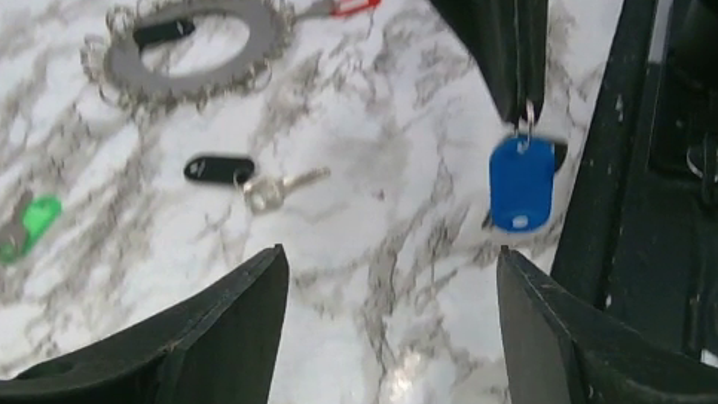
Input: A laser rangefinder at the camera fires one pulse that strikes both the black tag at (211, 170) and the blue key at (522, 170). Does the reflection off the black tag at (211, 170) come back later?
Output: yes
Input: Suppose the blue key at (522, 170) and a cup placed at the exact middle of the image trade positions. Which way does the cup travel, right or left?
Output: right
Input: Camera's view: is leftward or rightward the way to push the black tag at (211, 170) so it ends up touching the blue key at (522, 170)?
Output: rightward
